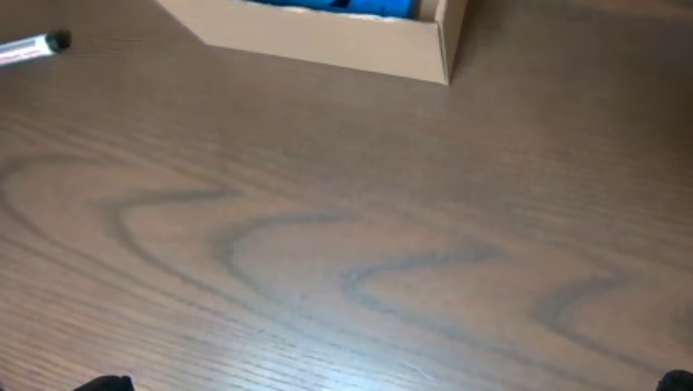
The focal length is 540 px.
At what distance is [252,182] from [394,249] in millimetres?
117

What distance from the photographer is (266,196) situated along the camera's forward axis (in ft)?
1.33

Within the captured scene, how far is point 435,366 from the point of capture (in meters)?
0.36

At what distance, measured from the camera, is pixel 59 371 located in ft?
1.39

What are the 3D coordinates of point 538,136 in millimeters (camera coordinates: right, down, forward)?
(134, -41, 368)

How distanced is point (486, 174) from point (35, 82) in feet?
1.21

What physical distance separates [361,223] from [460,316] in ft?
0.31

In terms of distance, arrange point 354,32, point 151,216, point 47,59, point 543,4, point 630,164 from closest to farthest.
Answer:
point 354,32, point 630,164, point 543,4, point 151,216, point 47,59

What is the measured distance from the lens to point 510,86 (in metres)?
0.38

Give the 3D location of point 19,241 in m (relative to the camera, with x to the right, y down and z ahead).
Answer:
(-0.257, 0.037, 0.446)

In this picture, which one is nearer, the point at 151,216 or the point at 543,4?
the point at 543,4

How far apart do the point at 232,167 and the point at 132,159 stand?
3.26 inches

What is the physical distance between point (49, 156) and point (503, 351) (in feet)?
1.25

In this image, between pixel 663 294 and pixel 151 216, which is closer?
pixel 663 294

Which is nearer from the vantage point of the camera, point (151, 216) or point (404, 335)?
point (404, 335)

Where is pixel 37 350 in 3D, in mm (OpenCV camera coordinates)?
(-236, 119, 430)

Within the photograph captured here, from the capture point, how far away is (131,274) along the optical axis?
1.382 feet

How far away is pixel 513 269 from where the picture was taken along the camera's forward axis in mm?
360

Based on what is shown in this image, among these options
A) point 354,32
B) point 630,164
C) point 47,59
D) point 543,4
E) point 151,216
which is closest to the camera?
point 354,32

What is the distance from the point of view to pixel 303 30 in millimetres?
344

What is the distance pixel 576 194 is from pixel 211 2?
263 mm

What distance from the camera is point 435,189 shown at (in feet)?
1.24

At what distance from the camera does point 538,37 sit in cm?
37.8
